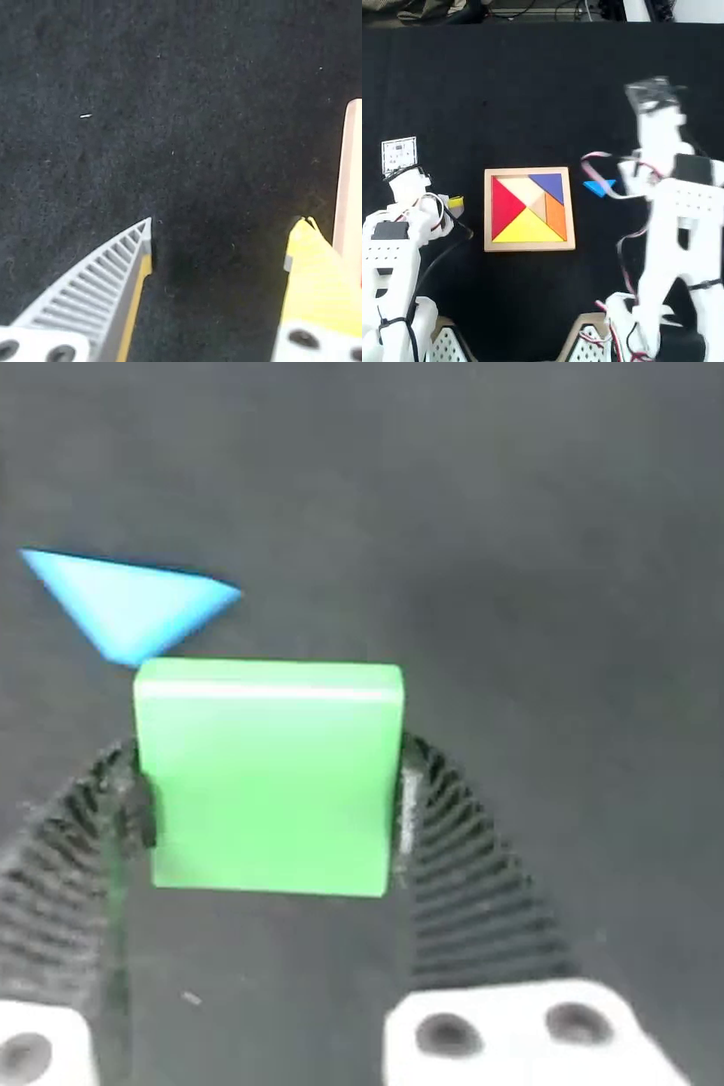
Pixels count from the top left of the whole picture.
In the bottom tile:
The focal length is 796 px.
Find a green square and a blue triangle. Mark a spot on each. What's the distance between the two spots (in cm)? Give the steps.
Green square: pixel (267, 787), depth ~ 12.0 cm
Blue triangle: pixel (131, 601), depth ~ 20.4 cm
Difference across the image ~ 5.0 cm
Depth difference = 20.4 - 12.0 = 8.4 cm
Distance = sqrt(difference across the image**2 + depth difference**2) = sqrt(5.0**2 + 8.4**2) = 9.8 cm
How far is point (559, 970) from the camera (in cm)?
8.2
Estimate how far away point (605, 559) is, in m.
0.229
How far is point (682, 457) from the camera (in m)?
0.229
